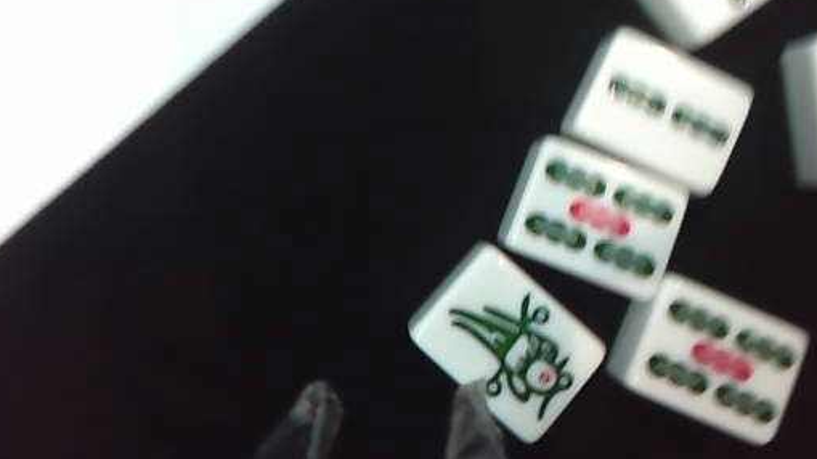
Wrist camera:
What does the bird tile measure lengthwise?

Around 4.6 cm.

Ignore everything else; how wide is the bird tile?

Around 3.1 cm.

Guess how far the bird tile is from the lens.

Around 19.3 cm.

